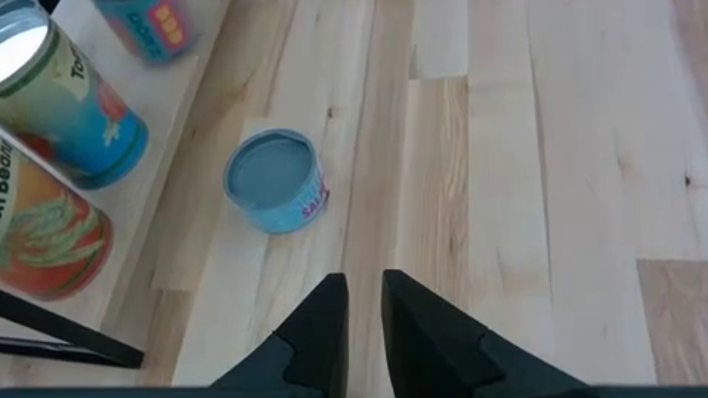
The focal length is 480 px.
the spot at pixel (161,138) z distance from camera (inches) ... 13
relative depth the spot at pixel (337,138) wrt the spot at pixel (192,361) (inches) ... 3
more remote of the spot at pixel (61,252) and the spot at pixel (340,114) ... spot at pixel (340,114)
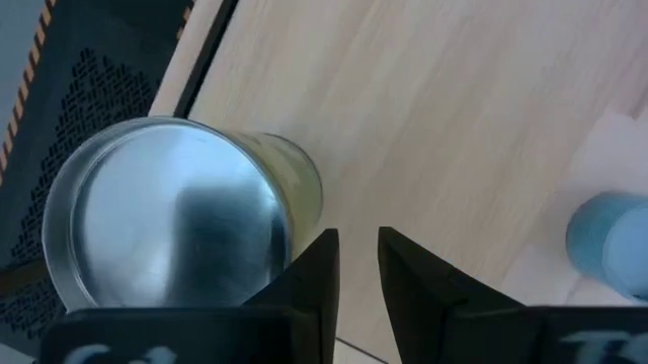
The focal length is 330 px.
the spot at pixel (105,84) z distance from camera (inches) ... 28
relative depth the spot at pixel (58,141) wrt the spot at pixel (253,48) (inches) ... 20
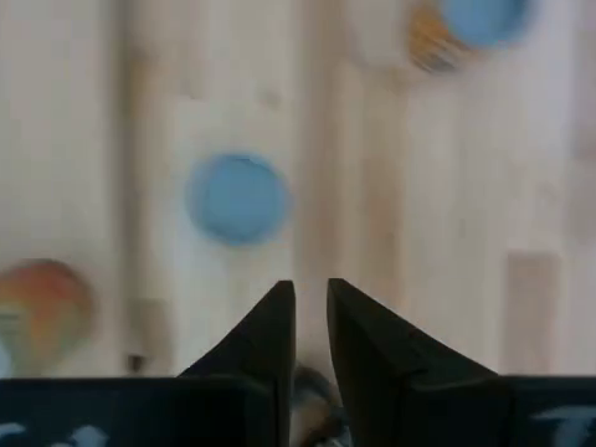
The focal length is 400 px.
the spot at pixel (397,142) z distance from camera (inches) ... 13
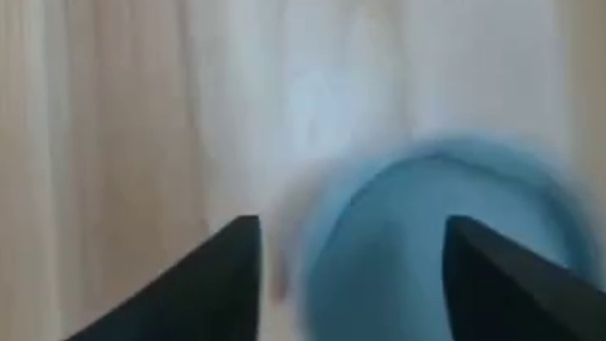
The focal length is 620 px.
the spot at pixel (225,159) z distance from camera (inches) ... 6
